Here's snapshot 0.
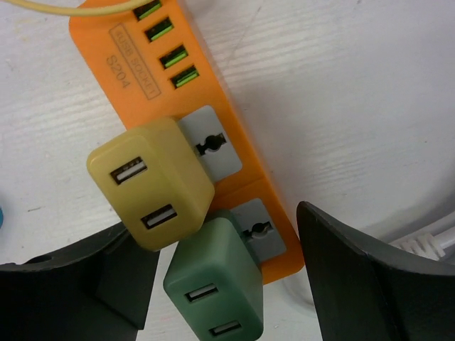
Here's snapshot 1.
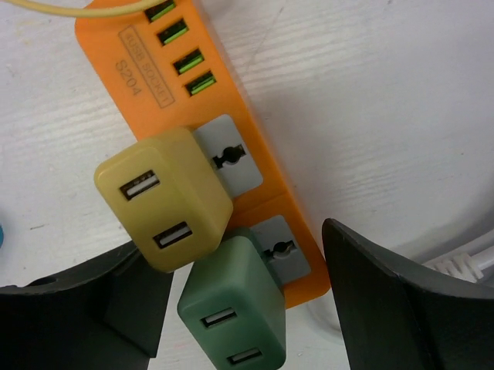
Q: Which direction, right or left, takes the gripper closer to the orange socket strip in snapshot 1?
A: left
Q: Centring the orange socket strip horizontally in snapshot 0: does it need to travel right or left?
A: right
